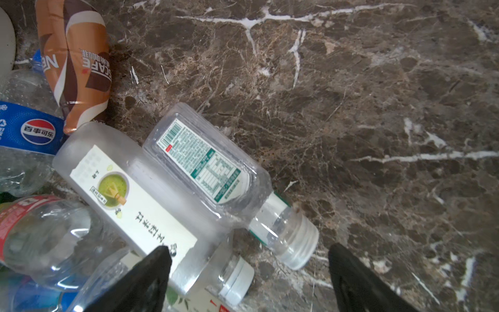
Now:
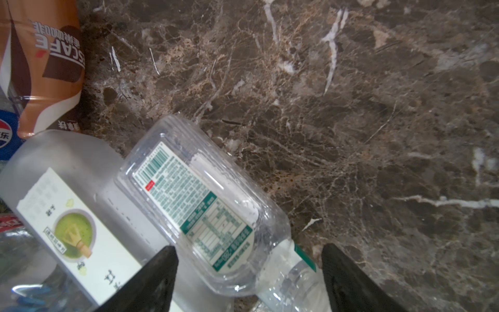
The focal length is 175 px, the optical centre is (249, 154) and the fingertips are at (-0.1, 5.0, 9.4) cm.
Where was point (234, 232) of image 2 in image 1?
[228, 174]
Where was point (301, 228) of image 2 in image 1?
[283, 189]
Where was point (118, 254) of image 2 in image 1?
[145, 200]
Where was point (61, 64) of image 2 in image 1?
[97, 78]
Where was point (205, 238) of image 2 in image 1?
[208, 180]
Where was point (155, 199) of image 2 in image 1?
[173, 156]
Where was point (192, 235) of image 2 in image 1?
[199, 178]
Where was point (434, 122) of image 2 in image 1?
[374, 102]
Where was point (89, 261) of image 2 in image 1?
[124, 207]
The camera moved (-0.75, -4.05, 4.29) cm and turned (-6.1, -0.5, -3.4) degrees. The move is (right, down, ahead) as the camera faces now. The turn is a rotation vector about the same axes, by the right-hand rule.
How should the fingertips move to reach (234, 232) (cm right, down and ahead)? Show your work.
In image 1: (228, 174)
Lens distortion: small
With the camera's turn undone = (228, 174) rotated by (6.1, 0.5, 3.4) degrees = (229, 154)
Disparity in y = 154 - 232 = -78 px
Pixels from centre = 154 - 154 = 0 px
Depth = (focal length · move down - pixels from centre · move ahead) / disparity = (175 · (-4.05) - 0 · 4.29) / (-78) = (-708.75 - 0) / (-78) = -708.75 / (-78) = 9.1 cm
Right of the camera ≈ -0.8 cm
Down from the camera ≈ 3.8 cm
Offset = (right, down, depth) - fingertips = (-0.8, 3.8, 9.1) - (-0.1, 5.0, 9.4) = (-0.7, -1.2, -0.3) cm
Is that point where the fingertips would close? maybe
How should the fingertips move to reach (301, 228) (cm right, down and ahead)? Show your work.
In image 1: (283, 189)
Lens distortion: small
With the camera's turn undone = (283, 189) rotated by (6.1, 0.5, 3.4) degrees = (282, 172)
Disparity in y = 172 - 228 = -56 px
Pixels from centre = 172 - 154 = 18 px
Depth = (focal length · move down - pixels from centre · move ahead) / disparity = (175 · (-4.05) - 18 · 4.29) / (-56) = (-708.75 - 77.22) / (-56) = -785.97 / (-56) = 14.0 cm
Right of the camera ≈ 4.2 cm
Down from the camera ≈ 5.6 cm
Offset = (right, down, depth) - fingertips = (4.2, 5.6, 14.0) - (-0.1, 5.0, 9.4) = (4.3, 0.6, 4.6) cm
Is that point where the fingertips would close? no
